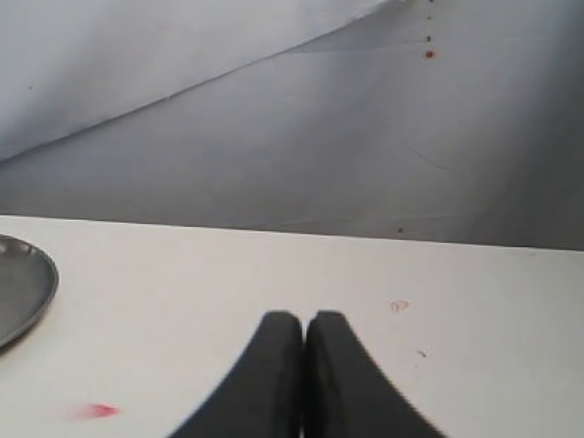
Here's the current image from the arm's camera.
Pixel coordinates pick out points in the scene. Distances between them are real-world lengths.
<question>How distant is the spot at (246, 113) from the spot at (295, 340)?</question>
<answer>about 0.846 m</answer>
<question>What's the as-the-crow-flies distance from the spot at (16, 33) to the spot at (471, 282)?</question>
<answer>about 0.651 m</answer>
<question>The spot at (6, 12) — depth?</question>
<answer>about 0.898 m</answer>
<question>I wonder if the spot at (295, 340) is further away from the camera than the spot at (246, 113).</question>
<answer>no</answer>
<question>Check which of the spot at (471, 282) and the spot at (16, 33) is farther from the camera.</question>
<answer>the spot at (16, 33)</answer>
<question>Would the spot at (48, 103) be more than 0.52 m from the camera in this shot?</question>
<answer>yes</answer>
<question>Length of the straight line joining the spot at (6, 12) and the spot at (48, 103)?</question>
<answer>about 0.123 m</answer>
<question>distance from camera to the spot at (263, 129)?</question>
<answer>about 0.940 m</answer>
